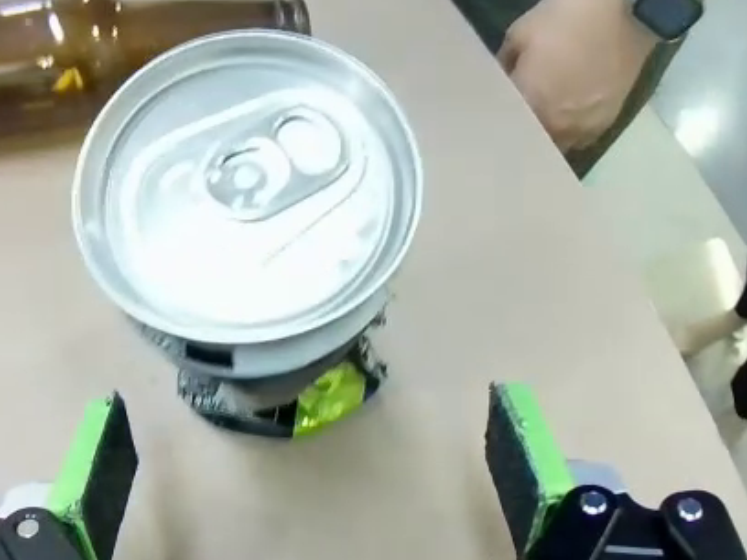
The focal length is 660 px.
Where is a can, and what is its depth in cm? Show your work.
Pixel: (249, 174)
Edges: (137, 72), (371, 325)
Size in pixels = √((371 - 137)² + (325 - 72)²) = 345 px
Real size ≈ 5.7 cm
Depth = focal length × real size / size in pixels = 660 × 5.7 / 345 = 10.9 cm
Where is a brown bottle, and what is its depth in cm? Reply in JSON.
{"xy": [30, 61], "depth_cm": 22.3}
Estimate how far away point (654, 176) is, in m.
1.313
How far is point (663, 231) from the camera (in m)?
1.237
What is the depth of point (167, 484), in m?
0.195
